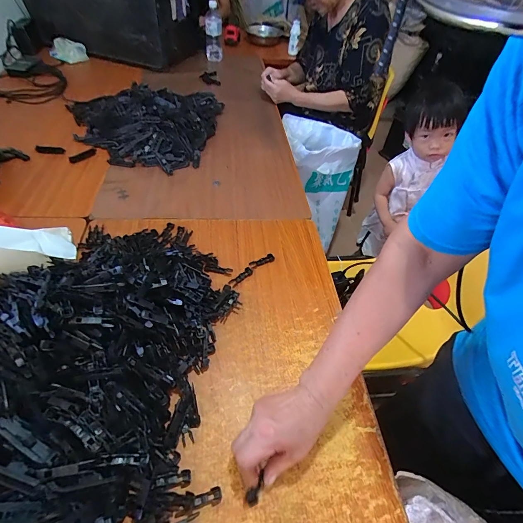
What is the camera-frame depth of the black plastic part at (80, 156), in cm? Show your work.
Edges: (69, 161), (96, 150)
Physical size across the view ~ 7.8 cm
Apparent size = sqrt((96 - 69)**2 + (161 - 150)**2) = 29 px
Focal length ~ 320 px
Distance from the camera = focal length * physical size / apparent size = 320 * 7.8 / 29 = 86.1 cm
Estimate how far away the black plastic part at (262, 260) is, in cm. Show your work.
Edges: (249, 267), (274, 256)
Physical size across the view ~ 5.5 cm
Apparent size = sqrt((274 - 249)**2 + (267 - 256)**2) = 27 px
Distance from the camera = focal length * physical size / apparent size = 320 * 5.5 / 27 = 65.2 cm
